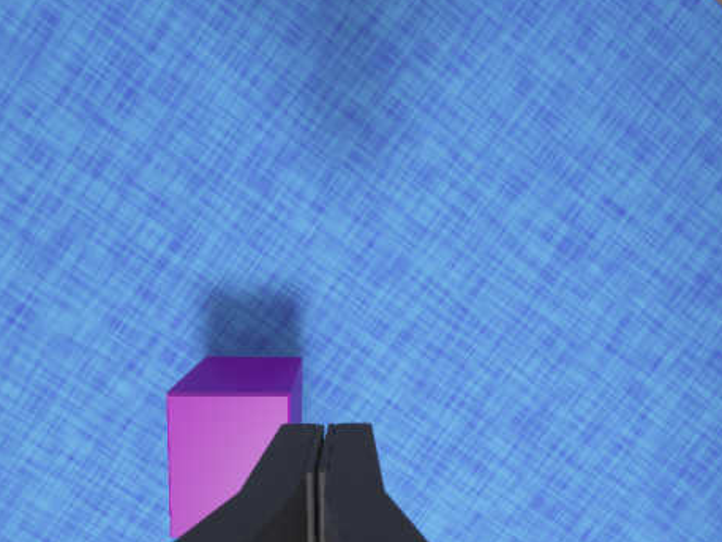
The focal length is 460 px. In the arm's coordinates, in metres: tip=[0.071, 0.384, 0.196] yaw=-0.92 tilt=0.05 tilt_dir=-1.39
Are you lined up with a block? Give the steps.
Block: pixel (225, 429)
Spot straight below the gripper: (336, 339)
Error right in the image ≈ -0.044 m
Error up in the image ≈ -0.022 m
Image right, in the arm's axes = (cos(yaw), sin(yaw)) = (cos(-0.92), sin(-0.92)) = (0.606, -0.796)
Image up, in the arm's axes = (-sin(yaw), cos(yaw)) = (0.796, 0.606)
Move = error right × image right + error up × image up = -0.044 × (0.606, -0.796) + (-0.022) × (0.796, 0.606) = (-0.044, 0.022) m
Target = tip + move = (0.071, 0.384) + (-0.044, 0.022) = (0.027, 0.406) m
Distance to move = √((-0.044)² + 0.022²) = 0.049 m
Lined up (within 0.02 m)? 0.049 ≥ 0.02, so no
